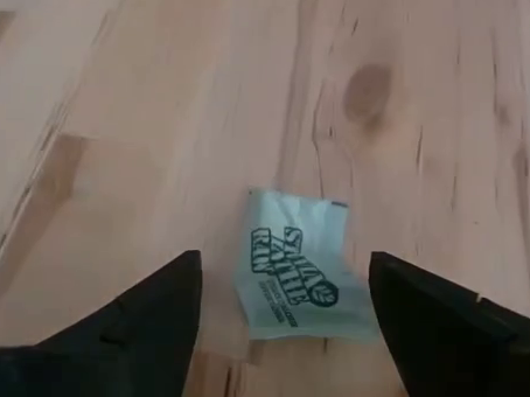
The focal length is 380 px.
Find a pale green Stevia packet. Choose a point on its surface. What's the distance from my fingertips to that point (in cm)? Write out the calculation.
Where the fingertips would meet: at (291, 265), depth ≈ 10.9 cm
Pale green Stevia packet: at (304, 297), depth ≈ 11.8 cm
Forward = object depth - fingertip depth = 11.8 - 10.9 = 0.9 cm
Right of the fingertips ≈ 0.5 cm
Down from the fingertips ≈ 1.2 cm
Distance = sqrt(forward^2 + right^2 + down^2) = sqrt(0.9^2 + 0.5^2 + 1.2^2) = 1.6 cm
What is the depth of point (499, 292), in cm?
11.7
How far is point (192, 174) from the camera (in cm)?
14.0
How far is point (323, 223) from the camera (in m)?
0.128
